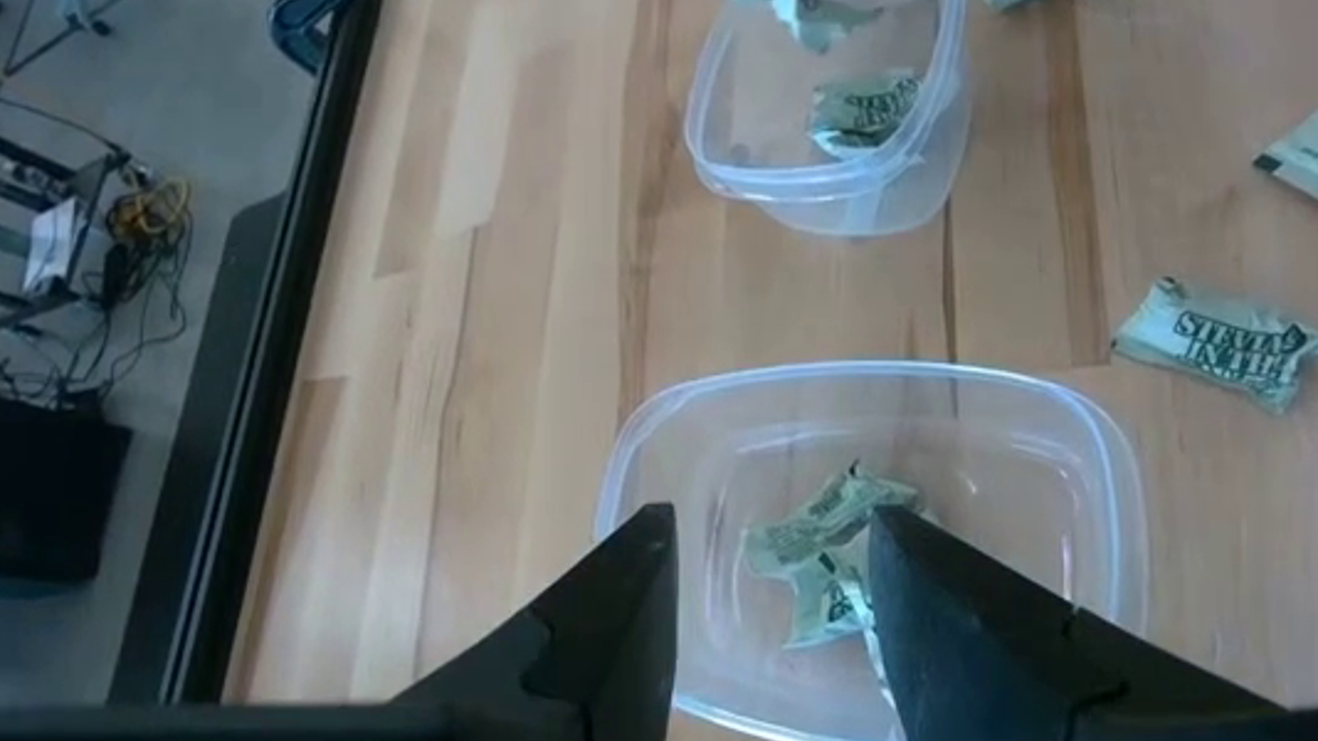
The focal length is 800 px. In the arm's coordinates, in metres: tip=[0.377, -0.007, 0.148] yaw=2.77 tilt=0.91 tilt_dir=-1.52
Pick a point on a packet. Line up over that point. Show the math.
Packet: pixel (825, 566)
Going straight down, the gripper lands at: (981, 664)
Gap right in the image ~ -0.037 m
Gap up in the image ~ 0.028 m
Image right, in the arm's axes = (cos(yaw), sin(yaw)) = (cos(2.77), sin(2.77)) = (-0.932, 0.363)
Image up, in the arm's axes = (-sin(yaw), cos(yaw)) = (-0.363, -0.932)
Move = gap right * image right + gap up * image up = -0.037 * (-0.932, 0.363) + 0.028 * (-0.363, -0.932) = (0.024, -0.040) m
Target = tip + move = (0.377, -0.007) + (0.024, -0.040) = (0.401, -0.047) m
Distance to move = sqrt(0.024**2 + (-0.040)**2) = 0.047 m
Lined up already (within 0.02 m)? 0.047 >= 0.02, so no
